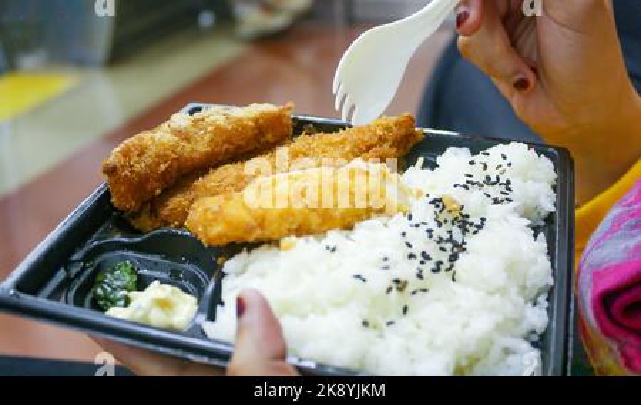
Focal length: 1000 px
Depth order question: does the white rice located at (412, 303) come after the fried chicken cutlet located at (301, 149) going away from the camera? no
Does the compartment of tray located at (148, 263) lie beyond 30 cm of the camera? yes
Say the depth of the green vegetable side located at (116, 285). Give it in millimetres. 387
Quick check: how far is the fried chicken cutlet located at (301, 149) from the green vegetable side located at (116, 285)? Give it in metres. 0.110
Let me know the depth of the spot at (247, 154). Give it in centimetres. 46.1
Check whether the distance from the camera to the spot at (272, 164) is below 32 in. yes
